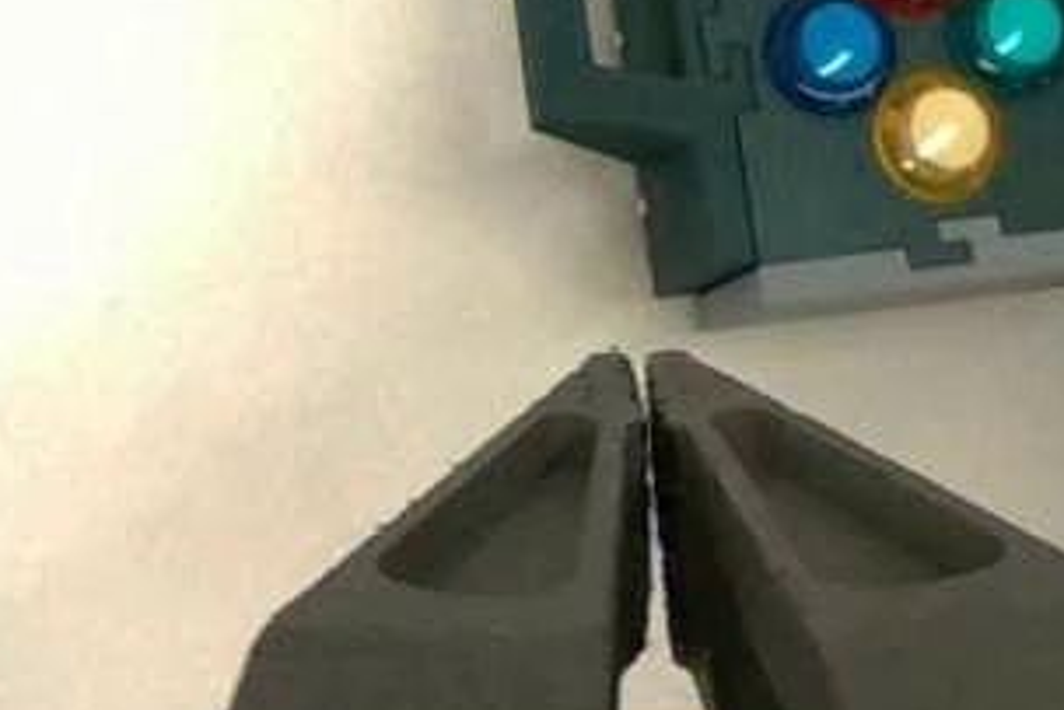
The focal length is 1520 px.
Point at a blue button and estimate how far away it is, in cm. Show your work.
Location: (827, 47)
Opposite edges: (779, 11), (874, 93)
Size in the image = sqrt((874 - 779)^2 + (93 - 11)^2) = 125 px
Real size: about 3.0 cm
Depth = focal length * real size / size in the image = 1520 * 3.0 / 125 = 36.5 cm
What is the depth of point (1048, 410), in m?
0.447
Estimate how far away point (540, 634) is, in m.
0.083
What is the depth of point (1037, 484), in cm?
44.3
